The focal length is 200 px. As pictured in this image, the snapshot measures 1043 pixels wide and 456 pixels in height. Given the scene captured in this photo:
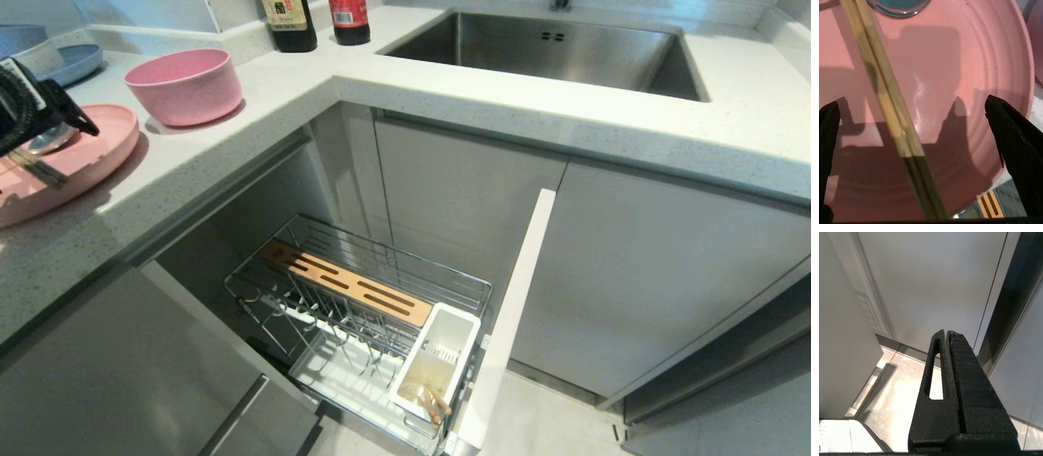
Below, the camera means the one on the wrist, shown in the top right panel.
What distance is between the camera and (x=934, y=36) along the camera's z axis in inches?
6.69

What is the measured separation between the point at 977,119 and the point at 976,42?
0.208 feet

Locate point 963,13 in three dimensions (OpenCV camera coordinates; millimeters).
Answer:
(26, -80, 172)

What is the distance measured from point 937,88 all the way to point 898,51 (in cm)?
4.2

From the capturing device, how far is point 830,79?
142 millimetres

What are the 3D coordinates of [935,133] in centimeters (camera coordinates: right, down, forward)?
(0.3, 1.8, 16.4)

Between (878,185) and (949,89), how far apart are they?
3.67 inches

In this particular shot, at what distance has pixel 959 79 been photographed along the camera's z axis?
0.17 meters

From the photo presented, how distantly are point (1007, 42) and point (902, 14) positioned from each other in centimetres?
8.5

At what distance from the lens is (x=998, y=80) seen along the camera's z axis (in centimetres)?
17.5

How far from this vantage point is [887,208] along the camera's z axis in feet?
0.43

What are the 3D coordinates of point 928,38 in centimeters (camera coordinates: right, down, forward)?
(-0.3, -6.1, 16.9)

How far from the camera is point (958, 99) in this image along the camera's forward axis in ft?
0.56

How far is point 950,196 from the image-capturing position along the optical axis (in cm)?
14.3

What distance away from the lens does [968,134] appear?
0.17m

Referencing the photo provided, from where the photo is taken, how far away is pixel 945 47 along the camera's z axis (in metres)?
0.17

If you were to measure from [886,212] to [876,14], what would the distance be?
147 millimetres

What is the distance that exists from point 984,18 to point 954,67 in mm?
44

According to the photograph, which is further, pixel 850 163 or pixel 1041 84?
pixel 1041 84

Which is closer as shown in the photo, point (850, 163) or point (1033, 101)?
point (850, 163)
